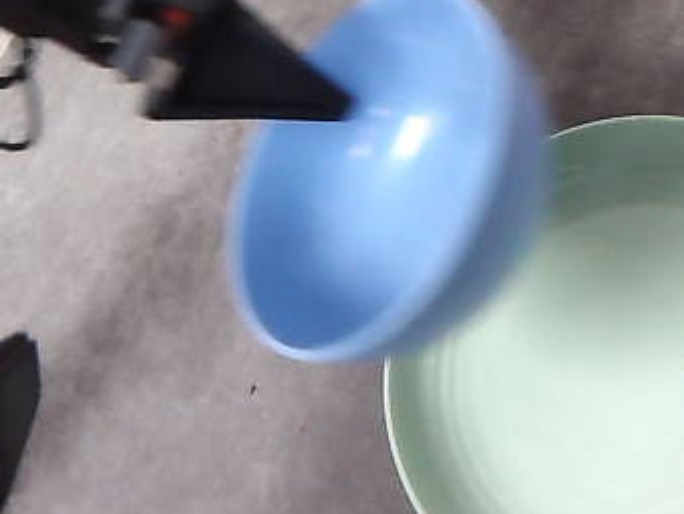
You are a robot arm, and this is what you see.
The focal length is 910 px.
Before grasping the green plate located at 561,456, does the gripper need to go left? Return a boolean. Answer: false
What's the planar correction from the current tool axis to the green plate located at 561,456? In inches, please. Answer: Right by 2.9 inches and down by 6.9 inches.
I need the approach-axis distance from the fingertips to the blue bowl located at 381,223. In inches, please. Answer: About 9.1 inches.
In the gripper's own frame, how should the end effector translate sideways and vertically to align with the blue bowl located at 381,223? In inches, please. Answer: Right by 0.1 inches and down by 3.7 inches.
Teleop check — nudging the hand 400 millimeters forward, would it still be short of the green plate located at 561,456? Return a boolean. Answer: false
